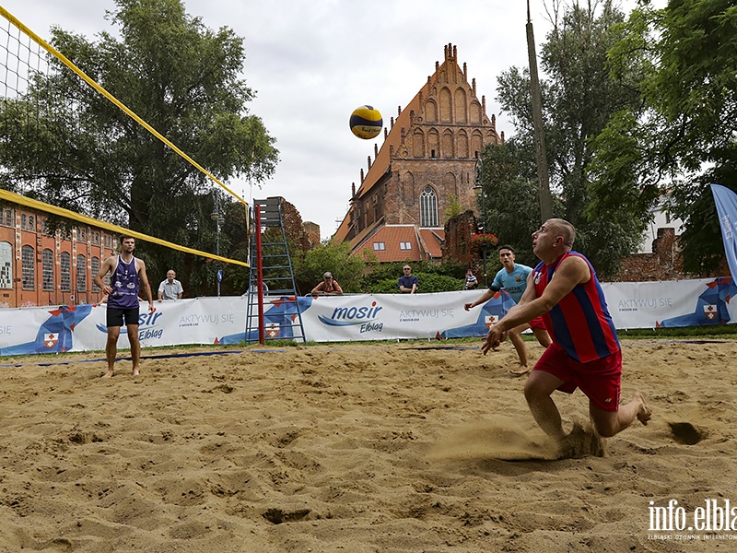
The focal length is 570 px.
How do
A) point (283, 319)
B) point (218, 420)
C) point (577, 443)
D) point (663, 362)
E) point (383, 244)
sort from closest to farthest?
1. point (577, 443)
2. point (218, 420)
3. point (663, 362)
4. point (283, 319)
5. point (383, 244)

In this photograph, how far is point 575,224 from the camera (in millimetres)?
25632

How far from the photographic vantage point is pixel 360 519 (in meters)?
2.34

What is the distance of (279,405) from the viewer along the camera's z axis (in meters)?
4.50

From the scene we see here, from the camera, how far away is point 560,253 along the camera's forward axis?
3.24 metres

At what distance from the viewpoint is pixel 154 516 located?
2.41 m

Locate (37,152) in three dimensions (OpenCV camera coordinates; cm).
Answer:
(-979, -366, 1696)

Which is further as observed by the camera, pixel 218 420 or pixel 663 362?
pixel 663 362

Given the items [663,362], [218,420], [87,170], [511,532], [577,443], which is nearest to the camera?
[511,532]

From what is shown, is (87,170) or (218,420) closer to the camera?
(218,420)

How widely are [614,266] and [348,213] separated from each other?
1856 inches

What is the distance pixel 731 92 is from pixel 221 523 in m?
15.3

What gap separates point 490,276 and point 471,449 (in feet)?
74.2

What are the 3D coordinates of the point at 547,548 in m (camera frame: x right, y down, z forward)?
(0.65, 0.99, 2.04)

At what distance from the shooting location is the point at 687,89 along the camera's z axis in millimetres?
13500

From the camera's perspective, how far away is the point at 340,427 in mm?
3815

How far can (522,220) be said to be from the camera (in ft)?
83.2

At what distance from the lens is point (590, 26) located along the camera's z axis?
80.3 feet

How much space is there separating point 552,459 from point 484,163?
26.7 m

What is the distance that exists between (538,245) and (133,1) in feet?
92.8

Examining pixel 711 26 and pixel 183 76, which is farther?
pixel 183 76

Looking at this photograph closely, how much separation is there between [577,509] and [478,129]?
1981 inches

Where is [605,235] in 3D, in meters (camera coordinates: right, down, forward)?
(10.30, -1.78, 24.40)
